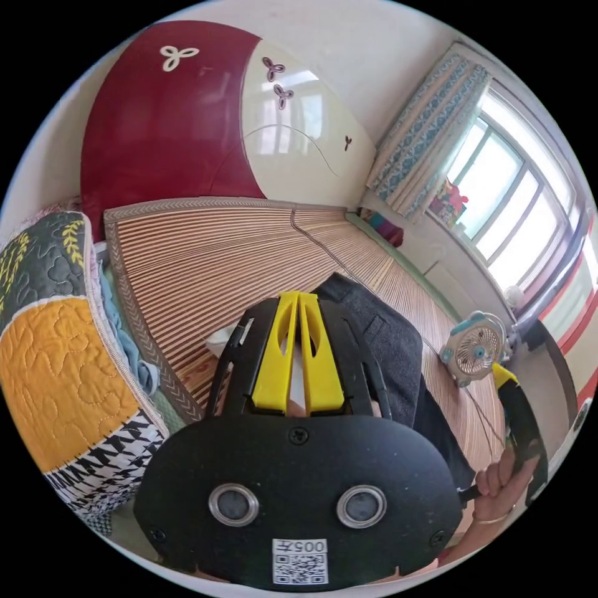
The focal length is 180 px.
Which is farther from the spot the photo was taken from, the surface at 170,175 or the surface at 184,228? The surface at 184,228.
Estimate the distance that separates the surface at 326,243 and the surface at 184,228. Approximately 64.5cm.
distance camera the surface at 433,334 Approximately 77.9cm.
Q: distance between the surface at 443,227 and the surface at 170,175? Approximately 186.0cm.
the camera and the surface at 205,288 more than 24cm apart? Yes.
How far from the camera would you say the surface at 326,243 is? Approximately 86.1cm.
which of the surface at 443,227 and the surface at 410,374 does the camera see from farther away The surface at 443,227.
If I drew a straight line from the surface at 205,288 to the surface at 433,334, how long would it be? Approximately 103.7cm.
